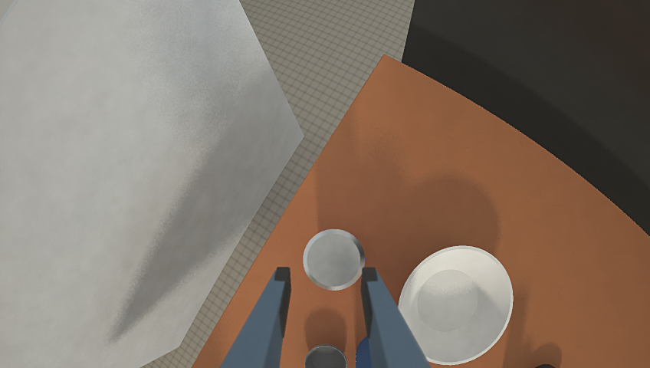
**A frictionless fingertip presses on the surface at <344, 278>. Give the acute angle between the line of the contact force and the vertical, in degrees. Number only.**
1

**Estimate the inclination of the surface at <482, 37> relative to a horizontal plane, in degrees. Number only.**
90

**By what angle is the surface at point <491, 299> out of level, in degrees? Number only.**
58

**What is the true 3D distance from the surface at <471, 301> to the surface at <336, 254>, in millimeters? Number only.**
225

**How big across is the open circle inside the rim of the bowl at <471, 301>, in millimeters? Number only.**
136

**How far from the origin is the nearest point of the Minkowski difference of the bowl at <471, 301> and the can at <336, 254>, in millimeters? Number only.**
54

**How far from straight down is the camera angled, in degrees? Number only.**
12

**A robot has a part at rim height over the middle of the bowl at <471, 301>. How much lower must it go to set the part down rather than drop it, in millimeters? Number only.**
43

